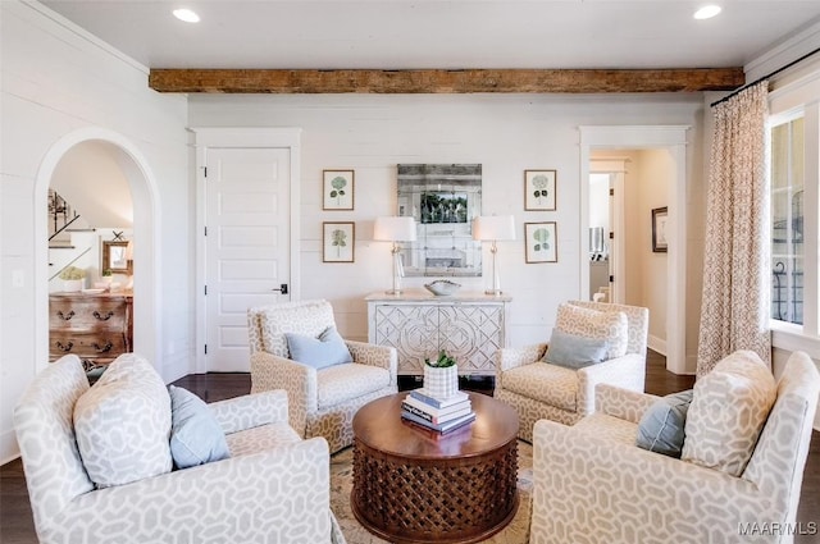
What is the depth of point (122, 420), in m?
1.293
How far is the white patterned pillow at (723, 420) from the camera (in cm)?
135.6
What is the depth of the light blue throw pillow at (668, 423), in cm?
152.7
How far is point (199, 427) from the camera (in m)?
1.479
